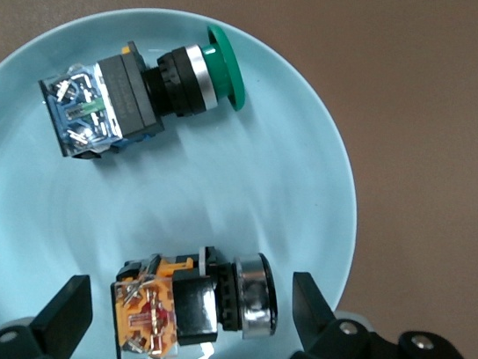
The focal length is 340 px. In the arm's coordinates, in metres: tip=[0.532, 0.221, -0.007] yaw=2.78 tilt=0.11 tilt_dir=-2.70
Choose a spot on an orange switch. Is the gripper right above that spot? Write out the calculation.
Orange switch: at (186, 305)
Spot straight below the gripper: (194, 280)
Error right in the picture ≈ -0.003 m
Error up in the picture ≈ 0.000 m
Picture right, in the arm's axes = (cos(yaw), sin(yaw)) = (cos(2.78), sin(2.78)) = (-0.935, 0.354)
Picture up, in the arm's axes = (-sin(yaw), cos(yaw)) = (-0.354, -0.935)
Move = error right * picture right + error up * picture up = -0.003 * (-0.935, 0.354) + 0.000 * (-0.354, -0.935) = (0.003, -0.001) m
Target = tip + move = (0.532, 0.221) + (0.003, -0.001) = (0.535, 0.220) m
Length of the move = sqrt(0.003^2 + (-0.001)^2) = 0.003 m
Lined up (within 0.02 m)? 0.003 < 0.02, so yes
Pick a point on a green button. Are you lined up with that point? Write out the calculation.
Green button: at (133, 99)
Spot straight below the gripper: (194, 280)
Error right in the picture ≈ -0.022 m
Error up in the picture ≈ 0.085 m
Picture right, in the arm's axes = (cos(yaw), sin(yaw)) = (cos(2.78), sin(2.78)) = (-0.935, 0.354)
Picture up, in the arm's axes = (-sin(yaw), cos(yaw)) = (-0.354, -0.935)
Move = error right * picture right + error up * picture up = -0.022 * (-0.935, 0.354) + 0.085 * (-0.354, -0.935) = (-0.010, -0.087) m
Target = tip + move = (0.532, 0.221) + (-0.010, -0.087) = (0.522, 0.134) m
Length of the move = sqrt((-0.010)^2 + (-0.087)^2) = 0.088 m
Lined up (within 0.02 m)? 0.088 >= 0.02, so no
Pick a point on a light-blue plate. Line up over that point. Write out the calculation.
Light-blue plate: at (10, 227)
Spot straight below the gripper: (194, 280)
Error right in the picture ≈ -0.085 m
Error up in the picture ≈ 0.029 m
Picture right, in the arm's axes = (cos(yaw), sin(yaw)) = (cos(2.78), sin(2.78)) = (-0.935, 0.354)
Picture up, in the arm's axes = (-sin(yaw), cos(yaw)) = (-0.354, -0.935)
Move = error right * picture right + error up * picture up = -0.085 * (-0.935, 0.354) + 0.029 * (-0.354, -0.935) = (0.069, -0.057) m
Target = tip + move = (0.532, 0.221) + (0.069, -0.057) = (0.601, 0.164) m
Length of the move = sqrt(0.069^2 + (-0.057)^2) = 0.089 m
Lined up to begin with (within 0.02 m)? 0.089 >= 0.02, so no
